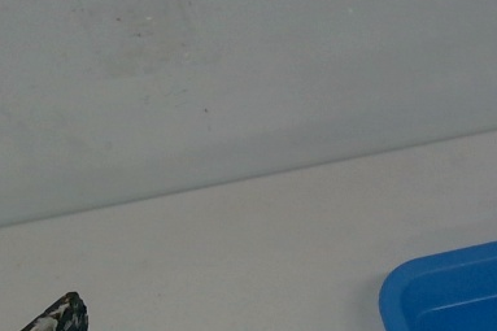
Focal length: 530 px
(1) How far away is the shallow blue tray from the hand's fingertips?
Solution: The Euclidean distance from the gripper fingertips to the shallow blue tray is 0.280 meters.
